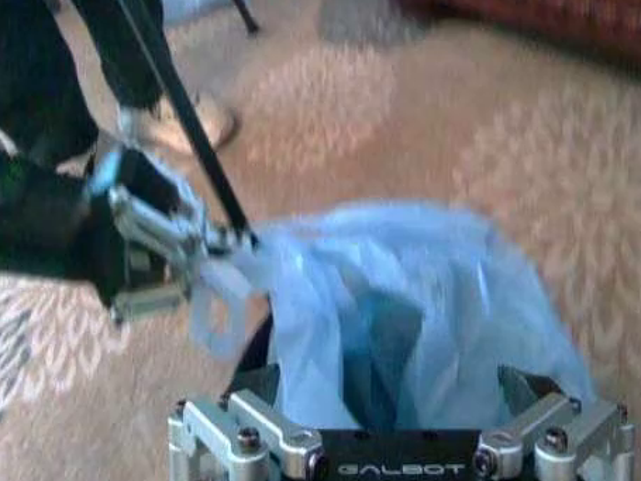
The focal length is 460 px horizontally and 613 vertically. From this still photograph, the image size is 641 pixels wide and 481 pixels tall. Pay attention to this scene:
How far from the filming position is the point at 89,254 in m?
0.268

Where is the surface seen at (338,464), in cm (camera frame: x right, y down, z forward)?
(0.5, 4.6, 12.7)

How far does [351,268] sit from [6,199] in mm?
183

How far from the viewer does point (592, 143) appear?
26.99 inches

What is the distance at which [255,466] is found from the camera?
118 mm

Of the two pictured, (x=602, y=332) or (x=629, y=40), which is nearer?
(x=602, y=332)

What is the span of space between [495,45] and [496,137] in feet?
0.763

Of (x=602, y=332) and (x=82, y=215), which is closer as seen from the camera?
(x=82, y=215)

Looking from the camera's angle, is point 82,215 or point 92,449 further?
point 92,449

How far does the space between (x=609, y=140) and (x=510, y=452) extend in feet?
2.317

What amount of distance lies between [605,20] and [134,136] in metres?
0.923

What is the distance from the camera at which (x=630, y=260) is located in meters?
0.566

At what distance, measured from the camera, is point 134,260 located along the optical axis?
0.923ft

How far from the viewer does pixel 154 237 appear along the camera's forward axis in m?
0.268

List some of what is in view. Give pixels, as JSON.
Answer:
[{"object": "garbage bag", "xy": [399, 296]}]

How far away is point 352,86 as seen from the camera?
3.160 ft

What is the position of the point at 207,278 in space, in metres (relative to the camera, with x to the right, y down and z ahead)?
(-0.067, 0.017, 0.286)

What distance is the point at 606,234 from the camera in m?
0.594
